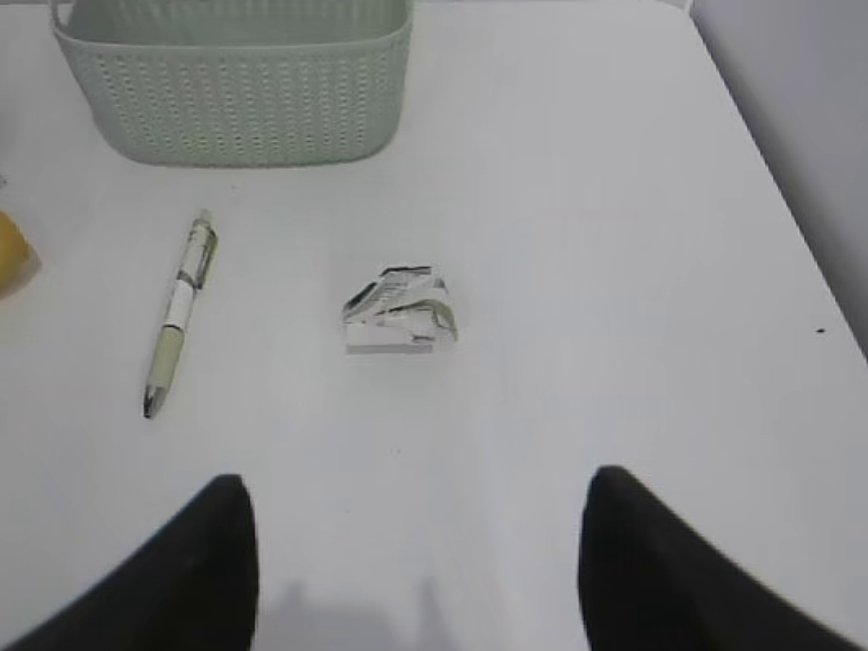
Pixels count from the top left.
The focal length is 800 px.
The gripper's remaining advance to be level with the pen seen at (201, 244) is 34.8 cm.
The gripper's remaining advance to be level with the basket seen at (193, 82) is 37.7 cm.
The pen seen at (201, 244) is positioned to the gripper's left.
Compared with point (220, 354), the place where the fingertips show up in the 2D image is lower.
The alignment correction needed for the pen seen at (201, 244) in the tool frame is 12.0 cm left and 5.5 cm down.
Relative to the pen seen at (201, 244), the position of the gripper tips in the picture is lower.
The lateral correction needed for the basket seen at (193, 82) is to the left.
